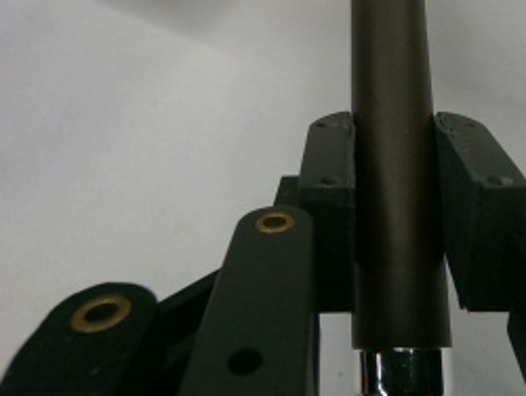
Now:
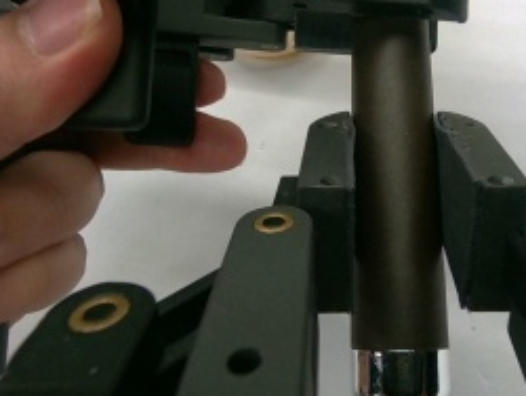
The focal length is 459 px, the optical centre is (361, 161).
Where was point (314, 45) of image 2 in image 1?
moved
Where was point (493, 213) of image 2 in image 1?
on the gripper
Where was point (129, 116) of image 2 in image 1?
moved
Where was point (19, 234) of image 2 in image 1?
out of view
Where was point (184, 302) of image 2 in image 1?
on the gripper
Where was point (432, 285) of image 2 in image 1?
on the gripper
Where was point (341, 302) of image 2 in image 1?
on the gripper
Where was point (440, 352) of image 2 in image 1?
on the gripper
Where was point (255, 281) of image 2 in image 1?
on the gripper
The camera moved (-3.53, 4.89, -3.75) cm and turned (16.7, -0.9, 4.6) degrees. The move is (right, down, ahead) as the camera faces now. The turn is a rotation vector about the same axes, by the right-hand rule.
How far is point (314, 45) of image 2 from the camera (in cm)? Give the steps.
Match in image 1: it moved, so can't triangulate
Depth by eye ~ 12.5 cm
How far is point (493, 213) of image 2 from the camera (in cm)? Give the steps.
Match in image 1: it moves with the camera, so can't triangulate
Depth by eye ~ 7.2 cm
